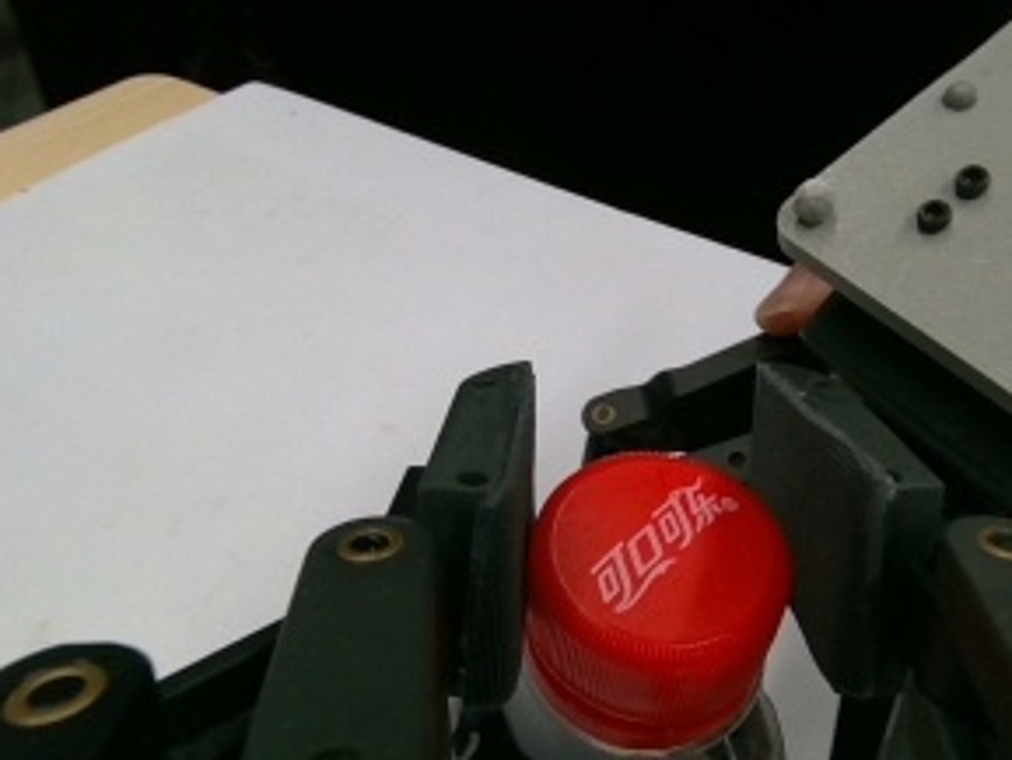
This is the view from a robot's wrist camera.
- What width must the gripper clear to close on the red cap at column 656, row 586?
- around 1.2 inches
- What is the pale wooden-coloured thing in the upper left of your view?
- It looks like the corner of a wooden table or board, partly covered by a white sheet.
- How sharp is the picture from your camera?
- The picture is a little soft and grainy, but the main shapes are still clear.
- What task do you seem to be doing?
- Gripping a capped bottle
